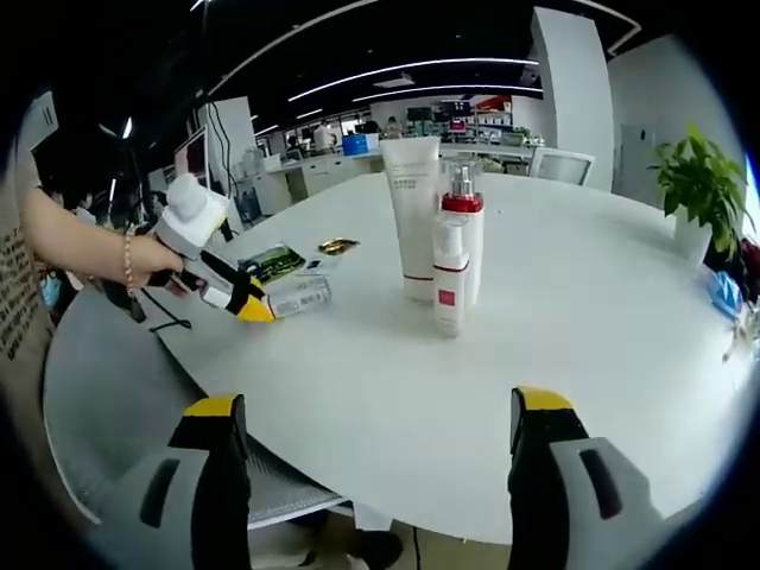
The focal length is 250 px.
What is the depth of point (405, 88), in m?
4.21
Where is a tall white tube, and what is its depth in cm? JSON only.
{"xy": [410, 159], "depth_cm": 22.0}
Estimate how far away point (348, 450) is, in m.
0.16
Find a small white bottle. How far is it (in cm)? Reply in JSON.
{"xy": [449, 255], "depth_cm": 19.7}
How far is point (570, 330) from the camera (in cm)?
21.3
